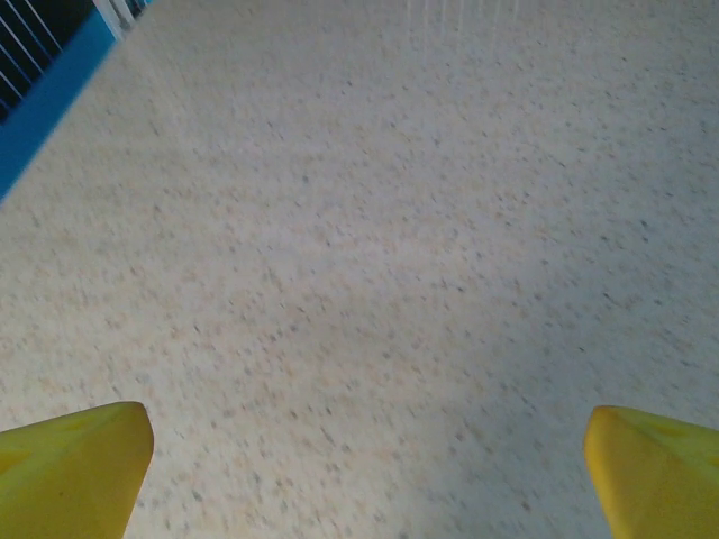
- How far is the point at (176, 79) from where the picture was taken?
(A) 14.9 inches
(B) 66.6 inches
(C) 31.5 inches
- A
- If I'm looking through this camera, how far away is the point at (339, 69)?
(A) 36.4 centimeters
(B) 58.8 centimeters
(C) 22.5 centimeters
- A
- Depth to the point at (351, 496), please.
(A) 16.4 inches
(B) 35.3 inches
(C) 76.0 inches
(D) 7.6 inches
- D
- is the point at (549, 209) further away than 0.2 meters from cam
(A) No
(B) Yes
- B
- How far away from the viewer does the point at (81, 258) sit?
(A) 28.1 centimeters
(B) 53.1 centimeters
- A
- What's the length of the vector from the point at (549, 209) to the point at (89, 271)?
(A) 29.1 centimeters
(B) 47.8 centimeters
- A
